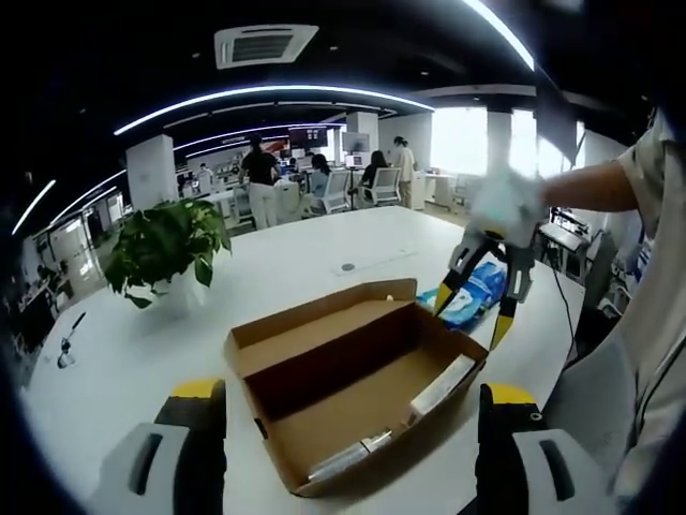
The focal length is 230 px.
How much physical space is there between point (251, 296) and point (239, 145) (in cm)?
670.1

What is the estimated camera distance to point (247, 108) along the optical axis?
11.611ft

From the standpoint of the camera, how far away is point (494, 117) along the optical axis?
117.21 inches

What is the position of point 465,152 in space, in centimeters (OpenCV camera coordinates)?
(240.4, -274.8, 386.4)

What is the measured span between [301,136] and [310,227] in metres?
2.535

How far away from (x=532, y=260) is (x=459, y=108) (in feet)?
17.898

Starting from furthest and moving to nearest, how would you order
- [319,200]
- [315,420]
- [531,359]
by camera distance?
1. [319,200]
2. [531,359]
3. [315,420]

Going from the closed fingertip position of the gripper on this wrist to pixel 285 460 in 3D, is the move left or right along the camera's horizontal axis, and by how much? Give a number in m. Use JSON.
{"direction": "left", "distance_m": 0.077}

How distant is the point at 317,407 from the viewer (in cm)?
29.0

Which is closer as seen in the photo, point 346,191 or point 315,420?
point 315,420

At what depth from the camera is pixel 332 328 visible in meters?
0.346

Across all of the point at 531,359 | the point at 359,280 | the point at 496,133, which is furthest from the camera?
the point at 496,133

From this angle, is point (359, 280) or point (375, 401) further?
point (359, 280)

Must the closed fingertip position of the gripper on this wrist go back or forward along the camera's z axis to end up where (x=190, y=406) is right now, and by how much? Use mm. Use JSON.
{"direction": "back", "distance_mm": 60}

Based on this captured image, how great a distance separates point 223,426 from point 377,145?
649.2 centimetres

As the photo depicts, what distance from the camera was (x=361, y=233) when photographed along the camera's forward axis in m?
0.912

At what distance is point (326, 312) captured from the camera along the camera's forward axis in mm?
456

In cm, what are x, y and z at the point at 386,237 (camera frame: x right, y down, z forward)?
(12.7, -16.8, 86.8)

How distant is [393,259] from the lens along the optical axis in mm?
703

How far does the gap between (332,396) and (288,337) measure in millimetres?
126

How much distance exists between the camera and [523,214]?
0.168m

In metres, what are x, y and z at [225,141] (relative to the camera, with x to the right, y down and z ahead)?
(-3.667, -3.981, 4.763)

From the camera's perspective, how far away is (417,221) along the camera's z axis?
3.482 ft

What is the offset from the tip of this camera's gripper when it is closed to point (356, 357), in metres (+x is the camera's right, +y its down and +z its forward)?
(0.006, 0.068, 0.208)

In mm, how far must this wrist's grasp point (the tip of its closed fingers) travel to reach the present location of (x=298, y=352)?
178

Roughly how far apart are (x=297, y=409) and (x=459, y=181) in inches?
186.48

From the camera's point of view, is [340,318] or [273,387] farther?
[340,318]
